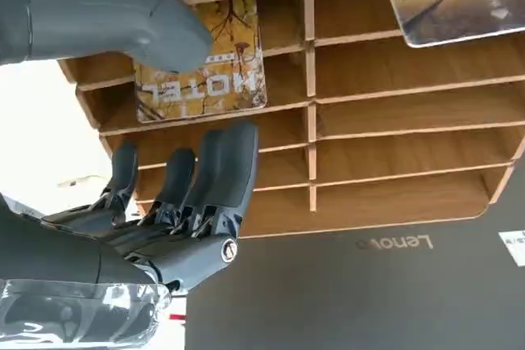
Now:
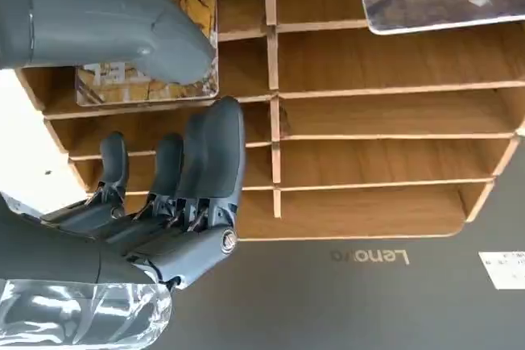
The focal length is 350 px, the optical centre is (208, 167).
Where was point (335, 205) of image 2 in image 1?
[366, 196]
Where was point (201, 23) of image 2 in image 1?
[246, 42]
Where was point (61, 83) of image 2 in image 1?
[115, 102]
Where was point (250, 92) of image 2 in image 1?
[291, 100]
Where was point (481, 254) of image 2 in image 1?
[501, 234]
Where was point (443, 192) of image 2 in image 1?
[466, 178]
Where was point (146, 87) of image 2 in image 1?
[201, 103]
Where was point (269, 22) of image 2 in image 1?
[307, 38]
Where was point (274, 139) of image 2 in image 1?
[310, 140]
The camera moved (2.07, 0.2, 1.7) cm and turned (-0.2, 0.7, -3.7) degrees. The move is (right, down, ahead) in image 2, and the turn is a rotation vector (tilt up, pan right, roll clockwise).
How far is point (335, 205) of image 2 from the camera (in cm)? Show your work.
Same point in image 1: (366, 196)
Lens distortion: small
Without the rotation = (366, 196) rotated by (0.2, -0.7, 3.7) degrees = (359, 205)
Parallax in x = 359 - 335 = 24 px
Pixels from centre = 359 - 208 = 151 px
Depth = (focal length * move right - pixels from centre * move ahead) / parallax = (350 * 2.07 - 151 * 1.7) / 24 = (724.5 - 256.7) / 24 = 467.8 / 24 = 19.5 cm
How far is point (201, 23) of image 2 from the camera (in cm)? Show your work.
Same point in image 1: (246, 42)
Lens distortion: small
Without the rotation = (246, 42) rotated by (0.2, -0.7, 3.7) degrees = (250, 43)
Parallax in x = 250 - 201 = 49 px
Pixels from centre = 250 - 208 = 42 px
Depth = (focal length * move right - pixels from centre * move ahead) / parallax = (350 * 2.07 - 42 * 1.7) / 49 = (724.5 - 71.4) / 49 = 653.1 / 49 = 13.3 cm
